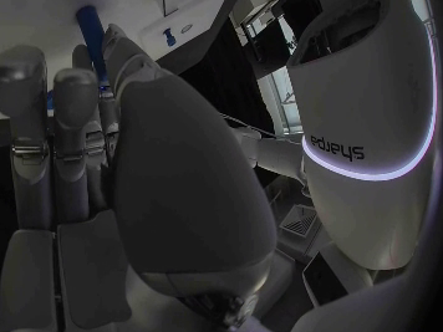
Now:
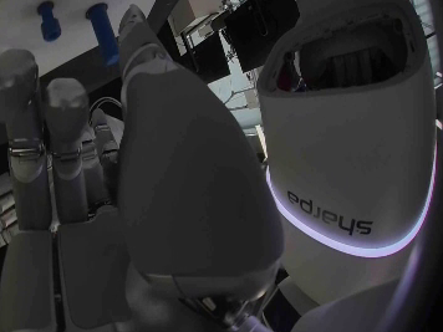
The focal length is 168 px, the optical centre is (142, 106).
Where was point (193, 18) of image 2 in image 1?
[252, 7]
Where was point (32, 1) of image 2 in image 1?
[162, 28]
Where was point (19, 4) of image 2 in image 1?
[156, 29]
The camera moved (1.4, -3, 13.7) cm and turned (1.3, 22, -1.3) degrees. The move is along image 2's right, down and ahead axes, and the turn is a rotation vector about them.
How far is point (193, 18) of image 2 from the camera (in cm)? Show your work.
Match in image 1: (252, 7)
Lens distortion: too large to triangulate
Estimated depth ≈ 129.7 cm
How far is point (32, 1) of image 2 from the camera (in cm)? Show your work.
Match in image 1: (162, 28)
Lens distortion: too large to triangulate
Estimated depth ≈ 8.9 cm
